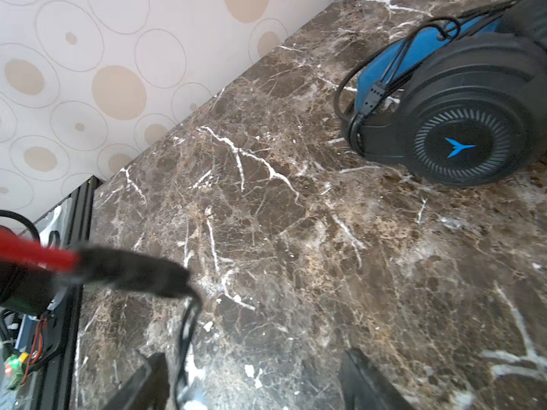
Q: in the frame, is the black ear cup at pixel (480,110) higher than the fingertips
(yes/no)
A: Yes.
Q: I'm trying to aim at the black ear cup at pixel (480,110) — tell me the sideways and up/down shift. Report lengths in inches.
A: 5.8 inches to the right and 2.7 inches up, roughly.
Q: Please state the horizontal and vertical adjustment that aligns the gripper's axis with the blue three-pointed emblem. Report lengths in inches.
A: Jog 5.8 inches to the right and 1.8 inches up.
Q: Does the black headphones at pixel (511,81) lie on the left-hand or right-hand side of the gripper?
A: Looks like right.
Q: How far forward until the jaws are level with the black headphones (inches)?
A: Close to 4.3 inches.
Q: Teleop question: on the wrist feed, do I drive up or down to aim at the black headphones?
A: Needs to go up.
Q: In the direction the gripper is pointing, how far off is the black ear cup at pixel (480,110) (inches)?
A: 4.5 inches.
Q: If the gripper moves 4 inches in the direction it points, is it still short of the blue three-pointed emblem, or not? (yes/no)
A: Yes.
